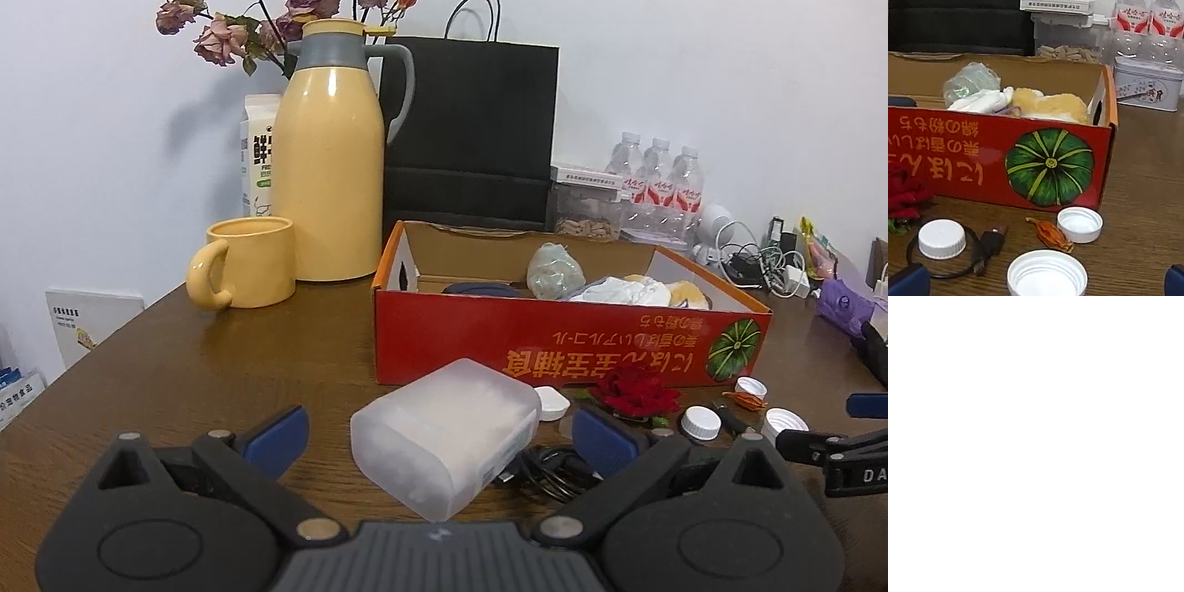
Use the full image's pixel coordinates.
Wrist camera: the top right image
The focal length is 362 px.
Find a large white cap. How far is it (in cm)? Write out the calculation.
Location: (1046, 290)
Edge pixels: (1007, 285), (1087, 285)
Size in the image = 1087 - 1007 = 80 px
Physical size ~ 4.2 cm
Depth = focal length * physical size / size in the image = 362 * 4.2 / 80 = 19.0 cm
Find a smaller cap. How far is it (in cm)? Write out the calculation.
Location: (1080, 225)
Edge pixels: (1056, 225), (1102, 225)
Size in the image = 1102 - 1056 = 46 px
Physical size ~ 3.1 cm
Depth = focal length * physical size / size in the image = 362 * 3.1 / 46 = 24.4 cm
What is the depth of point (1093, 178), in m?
0.244
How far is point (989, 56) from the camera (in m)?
0.431
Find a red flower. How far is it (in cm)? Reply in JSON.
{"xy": [888, 193], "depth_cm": 22.3}
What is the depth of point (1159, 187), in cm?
31.5
